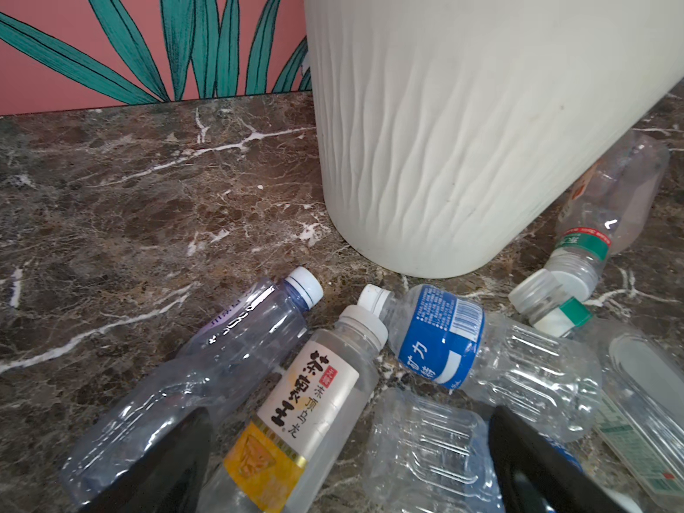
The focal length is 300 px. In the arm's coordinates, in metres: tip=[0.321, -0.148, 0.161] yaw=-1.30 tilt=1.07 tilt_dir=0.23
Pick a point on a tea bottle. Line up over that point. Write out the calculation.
Tea bottle: pixel (304, 409)
Going straight down, the gripper lands at: (334, 445)
Error right in the picture: about -0.018 m
Error up in the picture: about 0.016 m
Picture right, in the arm's axes = (cos(yaw), sin(yaw)) = (cos(-1.30), sin(-1.30)) = (0.267, -0.964)
Picture up, in the arm's axes = (-sin(yaw), cos(yaw)) = (0.964, 0.267)
Move = error right * picture right + error up * picture up = -0.018 * (0.267, -0.964) + 0.016 * (0.964, 0.267) = (0.011, 0.022) m
New position = tip + move = (0.321, -0.148) + (0.011, 0.022) = (0.332, -0.126) m
Distance to move = sqrt(0.011^2 + 0.022^2) = 0.025 m
Lined up already (within 0.02 m)? 0.025 >= 0.02, so no
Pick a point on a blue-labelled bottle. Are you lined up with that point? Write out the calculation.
Blue-labelled bottle: pixel (482, 350)
Going straight down, the gripper lands at: (334, 445)
Error right in the picture: about 0.095 m
Error up in the picture: about 0.047 m
Picture right, in the arm's axes = (cos(yaw), sin(yaw)) = (cos(-1.30), sin(-1.30)) = (0.267, -0.964)
Picture up, in the arm's axes = (-sin(yaw), cos(yaw)) = (0.964, 0.267)
Move = error right * picture right + error up * picture up = 0.095 * (0.267, -0.964) + 0.047 * (0.964, 0.267) = (0.071, -0.079) m
New position = tip + move = (0.321, -0.148) + (0.071, -0.079) = (0.392, -0.227) m
Distance to move = sqrt(0.071^2 + (-0.079)^2) = 0.106 m
Lined up (within 0.02 m)? 0.106 >= 0.02, so no
